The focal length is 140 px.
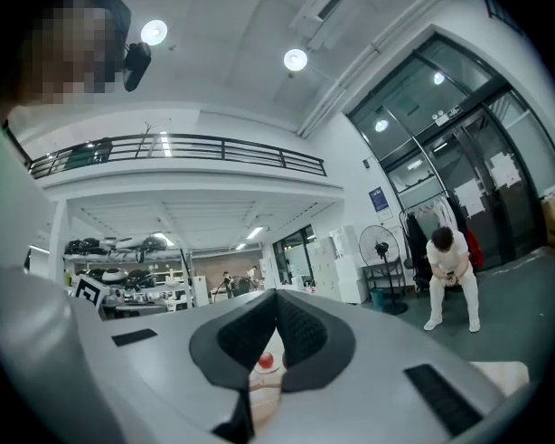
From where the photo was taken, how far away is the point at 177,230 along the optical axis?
338.2cm

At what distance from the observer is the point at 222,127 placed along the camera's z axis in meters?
2.82

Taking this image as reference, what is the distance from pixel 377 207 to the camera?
2605 millimetres

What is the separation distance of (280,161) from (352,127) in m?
2.15

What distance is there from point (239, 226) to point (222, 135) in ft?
8.92

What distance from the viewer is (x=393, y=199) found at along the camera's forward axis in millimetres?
2289

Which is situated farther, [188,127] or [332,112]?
[332,112]

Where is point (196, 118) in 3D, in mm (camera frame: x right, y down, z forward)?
(-2004, -2594, 2617)

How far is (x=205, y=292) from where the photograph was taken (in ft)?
18.78

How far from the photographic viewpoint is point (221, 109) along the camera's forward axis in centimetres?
288.3

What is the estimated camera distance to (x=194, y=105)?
2.53 meters

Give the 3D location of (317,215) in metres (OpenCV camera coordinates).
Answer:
(1.269, -0.199, 4.214)

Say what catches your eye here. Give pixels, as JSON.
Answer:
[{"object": "apple", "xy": [267, 360]}]

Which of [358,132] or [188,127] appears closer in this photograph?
[188,127]

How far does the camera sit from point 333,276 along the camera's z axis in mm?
3198

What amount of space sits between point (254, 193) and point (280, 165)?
1.20 meters

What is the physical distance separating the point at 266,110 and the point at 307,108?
1.62 m

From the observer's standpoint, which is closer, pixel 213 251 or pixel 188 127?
pixel 188 127
